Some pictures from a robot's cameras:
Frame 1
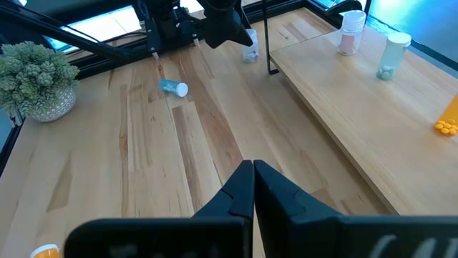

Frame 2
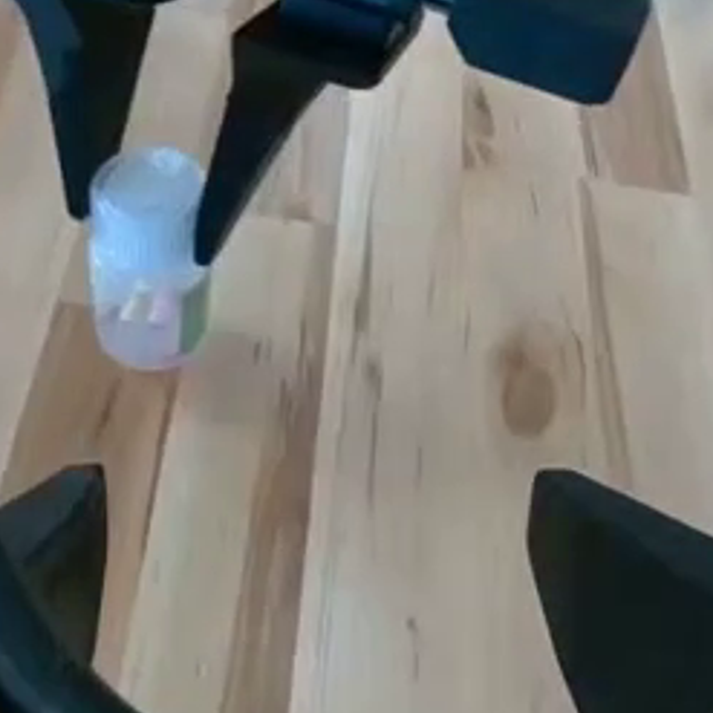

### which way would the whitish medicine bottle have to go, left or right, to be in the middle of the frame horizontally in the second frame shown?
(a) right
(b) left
(a) right

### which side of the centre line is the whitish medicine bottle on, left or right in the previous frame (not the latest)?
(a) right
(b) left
(a) right

